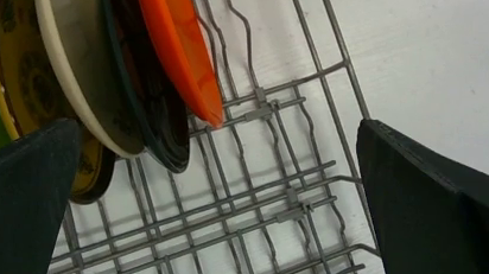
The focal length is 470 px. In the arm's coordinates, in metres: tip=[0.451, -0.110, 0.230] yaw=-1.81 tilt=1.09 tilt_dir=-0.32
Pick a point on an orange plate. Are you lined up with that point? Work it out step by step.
Orange plate: pixel (175, 37)
Where the gripper would land if lowered vertically: (192, 151)
Gap right in the picture ≈ -0.013 m
Gap up in the picture ≈ 0.057 m
Picture right, in the arm's axes = (cos(yaw), sin(yaw)) = (cos(-1.81), sin(-1.81)) = (-0.237, -0.972)
Picture up, in the arm's axes = (-sin(yaw), cos(yaw)) = (0.972, -0.237)
Move = gap right · picture right + gap up · picture up = -0.013 · (-0.237, -0.972) + 0.057 · (0.972, -0.237) = (0.058, -0.001) m
Goal = tip + move = (0.451, -0.110) + (0.058, -0.001) = (0.509, -0.111) m
Distance to move = √(0.058² + (-0.001)²) = 0.058 m
Lined up (within 0.02 m)? 0.058 ≥ 0.02, so no
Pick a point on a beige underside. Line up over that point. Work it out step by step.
Beige underside: pixel (77, 37)
Where the gripper would land if lowered vertically: (192, 151)
Gap right in the picture ≈ -0.068 m
Gap up in the picture ≈ 0.063 m
Picture right, in the arm's axes = (cos(yaw), sin(yaw)) = (cos(-1.81), sin(-1.81)) = (-0.237, -0.972)
Picture up, in the arm's axes = (-sin(yaw), cos(yaw)) = (0.972, -0.237)
Move = gap right · picture right + gap up · picture up = -0.068 · (-0.237, -0.972) + 0.063 · (0.972, -0.237) = (0.077, 0.051) m
Goal = tip + move = (0.451, -0.110) + (0.077, 0.051) = (0.528, -0.059) m
Distance to move = √(0.077² + 0.051²) = 0.092 m
Lined up before the move (within 0.02 m)? 0.092 ≥ 0.02, so no
